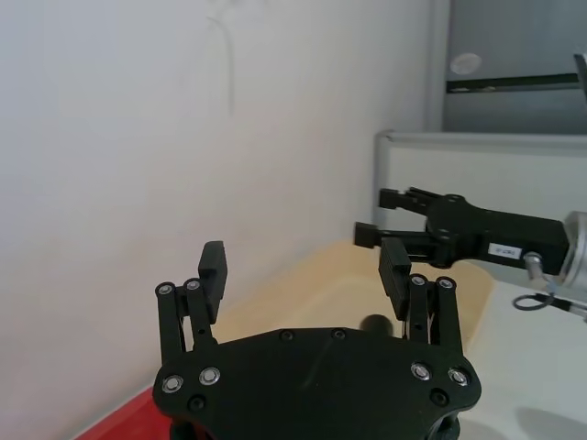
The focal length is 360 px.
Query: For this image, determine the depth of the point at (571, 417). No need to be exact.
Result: Close to 0.39 m.
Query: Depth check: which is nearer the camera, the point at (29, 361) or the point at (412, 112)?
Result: The point at (29, 361) is in front.
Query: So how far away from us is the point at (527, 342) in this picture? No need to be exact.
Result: Somewhere near 0.50 m.
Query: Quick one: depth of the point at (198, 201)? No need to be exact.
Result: It's about 0.45 m away.
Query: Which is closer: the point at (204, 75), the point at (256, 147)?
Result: The point at (204, 75) is closest.
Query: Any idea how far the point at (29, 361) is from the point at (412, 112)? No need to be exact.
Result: Looks like 0.84 m.
